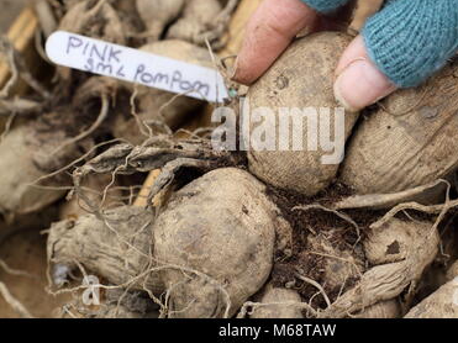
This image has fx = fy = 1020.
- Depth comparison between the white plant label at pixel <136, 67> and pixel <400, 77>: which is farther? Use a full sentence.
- Of the white plant label at pixel <136, 67> and pixel <400, 77>, the one sitting further away is the white plant label at pixel <136, 67>.
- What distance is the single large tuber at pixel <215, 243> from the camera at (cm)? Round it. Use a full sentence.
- In camera coordinates, the single large tuber at pixel <215, 243> has a depth of 43 cm.
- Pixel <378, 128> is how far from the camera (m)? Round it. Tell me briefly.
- The z-distance from the camera to pixel <378, 128> is 0.45 m.
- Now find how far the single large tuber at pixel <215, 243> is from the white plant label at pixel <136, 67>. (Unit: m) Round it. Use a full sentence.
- The estimated distance from the single large tuber at pixel <215, 243> to the white plant label at pixel <136, 67> is 0.14 m.
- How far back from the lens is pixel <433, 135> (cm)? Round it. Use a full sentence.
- Seen from the camera, pixel <433, 135> lies at a depth of 45 cm.
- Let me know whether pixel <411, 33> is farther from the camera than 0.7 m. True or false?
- false
